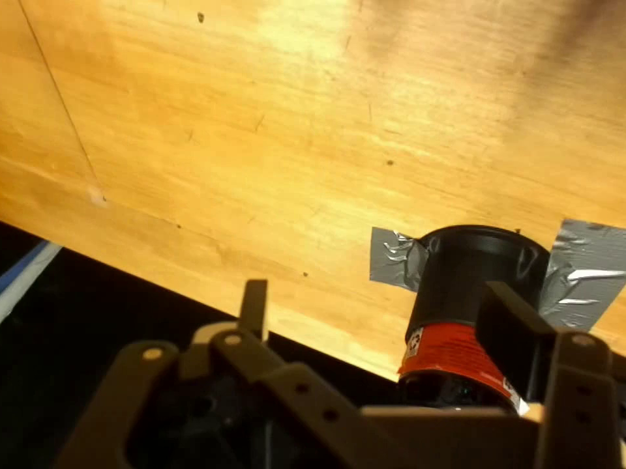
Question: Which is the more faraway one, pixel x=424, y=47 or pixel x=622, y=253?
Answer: pixel x=622, y=253

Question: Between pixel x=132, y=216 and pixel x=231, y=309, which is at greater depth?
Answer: pixel x=231, y=309

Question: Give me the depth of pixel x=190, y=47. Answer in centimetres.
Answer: ~29.7 cm

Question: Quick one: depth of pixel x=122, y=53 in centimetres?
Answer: ~32.1 cm

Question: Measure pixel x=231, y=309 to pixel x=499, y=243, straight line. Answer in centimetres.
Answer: ~35.1 cm

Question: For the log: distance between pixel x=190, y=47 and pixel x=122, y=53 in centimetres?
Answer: ~5.9 cm

